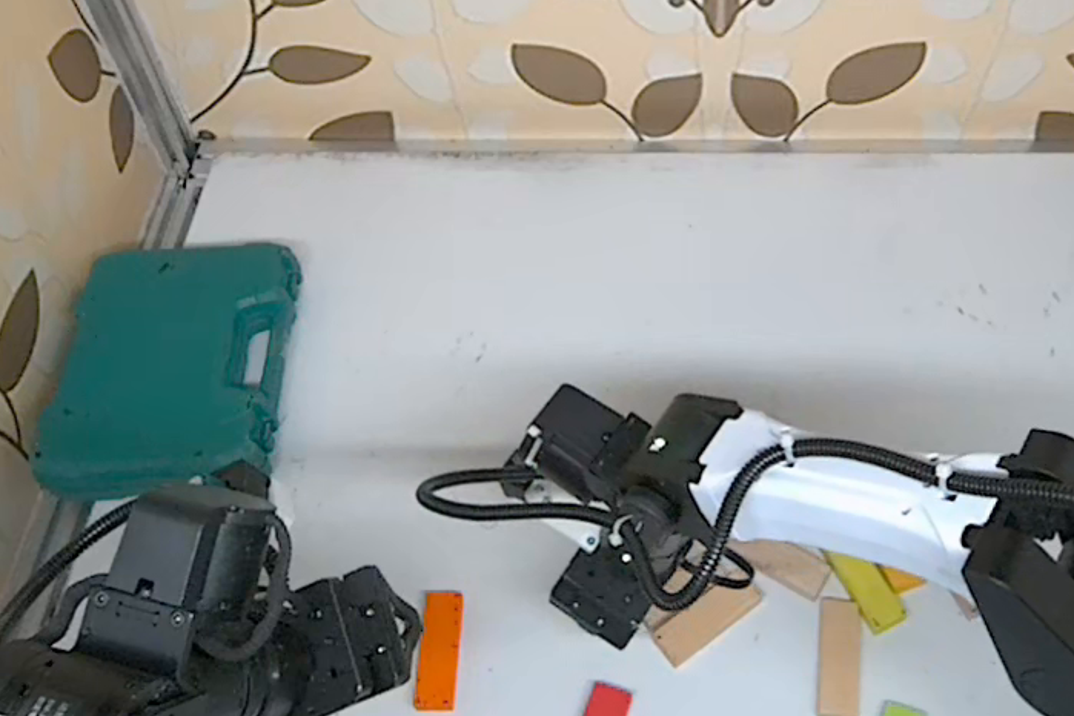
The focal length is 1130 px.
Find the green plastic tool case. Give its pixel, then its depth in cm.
(171, 369), 100.1 cm
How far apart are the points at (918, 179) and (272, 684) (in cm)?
86.8
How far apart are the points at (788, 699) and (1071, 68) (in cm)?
71.0
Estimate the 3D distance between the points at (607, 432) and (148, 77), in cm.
72.8
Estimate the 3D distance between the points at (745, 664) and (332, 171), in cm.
68.0
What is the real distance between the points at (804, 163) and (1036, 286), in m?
0.28
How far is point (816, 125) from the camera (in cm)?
124.2
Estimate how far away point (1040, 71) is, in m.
1.19
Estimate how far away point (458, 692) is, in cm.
87.5
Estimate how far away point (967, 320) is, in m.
1.08
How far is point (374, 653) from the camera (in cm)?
61.1
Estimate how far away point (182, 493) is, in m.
0.50
